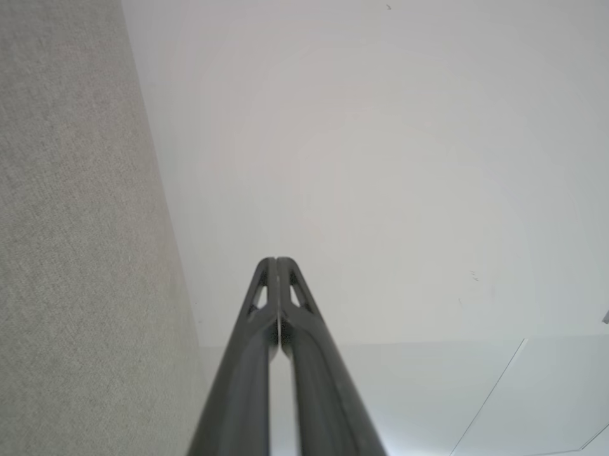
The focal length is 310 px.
### How far are the surface at (25,375) and the surface at (398,117) from each other, in m? Roughly is fine. Just the number.
0.55

### How far are the surface at (420,101) and the surface at (556,306) from each other, in m? Roughly is fine. Just the number.
0.58

### How far are the surface at (394,25) and the surface at (101,34) from each other, in m? Roughly is fine. Just the number.
0.40

### Depth reading at the surface at (394,25), in m? Roughly is fine. Just the number.
0.45

### Verify: the surface at (153,356) has smaller depth from the camera than the surface at (398,117). Yes or no?
Yes

